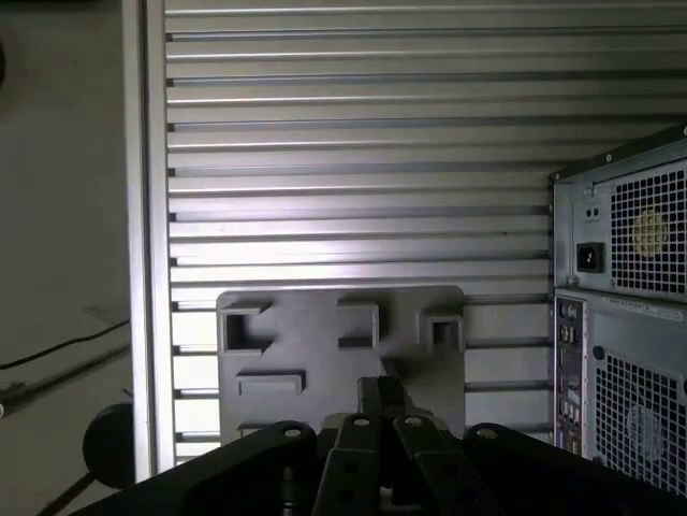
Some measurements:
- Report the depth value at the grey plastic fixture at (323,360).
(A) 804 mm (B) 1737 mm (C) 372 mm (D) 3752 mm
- C
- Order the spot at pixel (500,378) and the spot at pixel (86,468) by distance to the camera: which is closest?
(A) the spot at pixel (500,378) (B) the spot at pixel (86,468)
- A
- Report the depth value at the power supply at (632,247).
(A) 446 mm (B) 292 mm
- B
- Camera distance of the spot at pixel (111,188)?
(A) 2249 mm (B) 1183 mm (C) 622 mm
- B
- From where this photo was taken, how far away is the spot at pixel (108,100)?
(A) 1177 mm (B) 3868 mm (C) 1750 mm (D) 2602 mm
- A
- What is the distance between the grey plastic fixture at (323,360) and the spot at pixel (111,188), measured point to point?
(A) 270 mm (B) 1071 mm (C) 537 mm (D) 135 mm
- B
